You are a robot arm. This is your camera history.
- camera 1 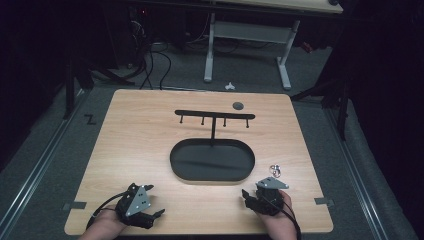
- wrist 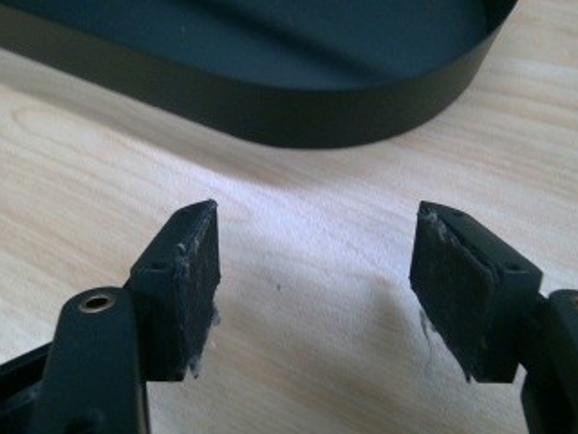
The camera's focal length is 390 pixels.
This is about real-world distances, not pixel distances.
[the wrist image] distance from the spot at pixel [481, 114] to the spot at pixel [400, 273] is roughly 73 millimeters
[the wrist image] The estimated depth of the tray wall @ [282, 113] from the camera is 125 millimeters.
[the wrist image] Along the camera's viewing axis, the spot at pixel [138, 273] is 67 millimeters out.
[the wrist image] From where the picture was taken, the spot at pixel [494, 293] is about 68 millimeters away.
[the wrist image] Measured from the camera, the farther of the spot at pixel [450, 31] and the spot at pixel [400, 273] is the spot at pixel [450, 31].
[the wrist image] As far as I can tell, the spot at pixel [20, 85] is 157 millimeters from the camera.
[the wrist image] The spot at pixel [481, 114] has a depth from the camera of 148 millimeters.
